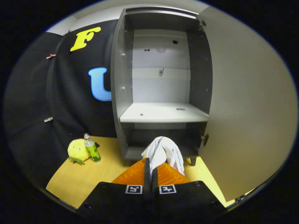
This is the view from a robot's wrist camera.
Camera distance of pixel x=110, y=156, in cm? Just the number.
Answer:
49.7
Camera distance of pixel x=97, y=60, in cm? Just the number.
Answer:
61.1
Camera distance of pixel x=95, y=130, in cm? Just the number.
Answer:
75.1
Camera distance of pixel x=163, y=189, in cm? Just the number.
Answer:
5.7
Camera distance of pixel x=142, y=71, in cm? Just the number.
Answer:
55.0
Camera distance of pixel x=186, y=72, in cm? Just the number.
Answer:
53.9
